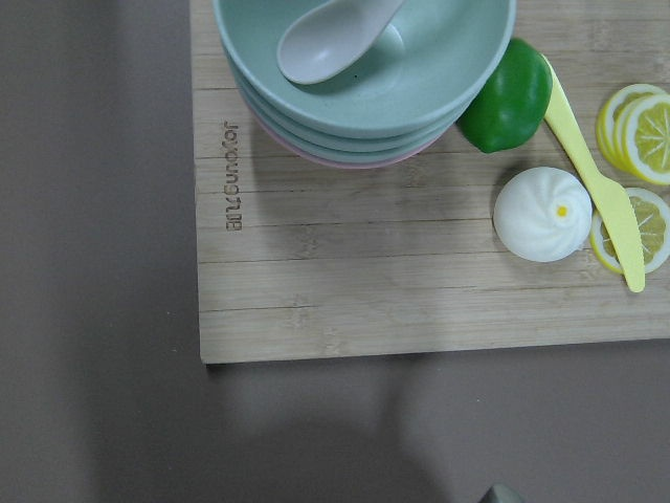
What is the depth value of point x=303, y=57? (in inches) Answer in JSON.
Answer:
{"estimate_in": 9.9}
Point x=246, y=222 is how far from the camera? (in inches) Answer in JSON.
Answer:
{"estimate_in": 12.2}
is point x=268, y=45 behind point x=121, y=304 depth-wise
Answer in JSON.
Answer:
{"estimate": false}
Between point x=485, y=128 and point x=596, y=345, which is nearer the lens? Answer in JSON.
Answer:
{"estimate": "point x=485, y=128"}
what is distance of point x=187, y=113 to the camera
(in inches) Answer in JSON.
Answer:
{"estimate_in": 12.8}
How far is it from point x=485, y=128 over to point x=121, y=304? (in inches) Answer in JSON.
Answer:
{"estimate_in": 10.0}
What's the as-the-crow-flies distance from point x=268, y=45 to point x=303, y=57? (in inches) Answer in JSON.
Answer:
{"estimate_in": 0.7}
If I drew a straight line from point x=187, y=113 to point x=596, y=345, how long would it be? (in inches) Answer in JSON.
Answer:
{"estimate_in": 12.7}
